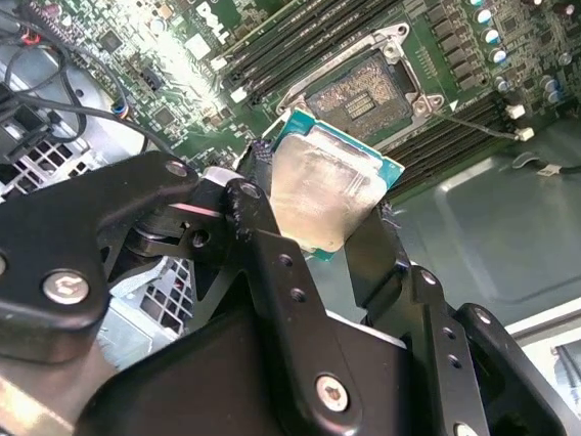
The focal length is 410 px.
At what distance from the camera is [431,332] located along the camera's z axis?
0.296 feet

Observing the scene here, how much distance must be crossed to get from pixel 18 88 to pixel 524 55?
343 millimetres

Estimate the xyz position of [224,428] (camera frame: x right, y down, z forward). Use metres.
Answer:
(-0.009, 0.030, 0.057)

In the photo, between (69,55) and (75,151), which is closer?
(69,55)

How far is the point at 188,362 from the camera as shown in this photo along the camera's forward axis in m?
0.063

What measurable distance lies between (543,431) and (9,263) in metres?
0.105

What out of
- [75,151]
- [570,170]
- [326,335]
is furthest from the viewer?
[75,151]

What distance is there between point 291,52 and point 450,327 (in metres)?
0.220

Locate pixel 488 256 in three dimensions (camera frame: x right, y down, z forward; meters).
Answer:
(0.122, 0.024, 0.249)

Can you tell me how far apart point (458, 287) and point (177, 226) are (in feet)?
0.645

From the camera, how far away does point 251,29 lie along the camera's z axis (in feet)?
0.855

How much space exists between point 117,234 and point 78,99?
24.3 centimetres

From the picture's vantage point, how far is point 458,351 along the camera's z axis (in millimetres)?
88

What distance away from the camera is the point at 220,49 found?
26.8 cm

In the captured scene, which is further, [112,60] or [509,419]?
[112,60]

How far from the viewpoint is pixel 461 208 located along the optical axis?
29.4 centimetres

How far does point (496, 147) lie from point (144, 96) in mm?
261

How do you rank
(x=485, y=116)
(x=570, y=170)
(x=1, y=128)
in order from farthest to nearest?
(x=485, y=116), (x=570, y=170), (x=1, y=128)

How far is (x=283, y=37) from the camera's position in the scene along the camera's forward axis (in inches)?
10.25

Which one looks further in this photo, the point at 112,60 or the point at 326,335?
the point at 112,60

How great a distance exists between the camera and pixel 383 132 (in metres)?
0.297

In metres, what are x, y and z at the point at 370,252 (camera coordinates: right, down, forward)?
(0.028, 0.012, 0.140)

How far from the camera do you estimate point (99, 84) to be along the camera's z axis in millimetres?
285
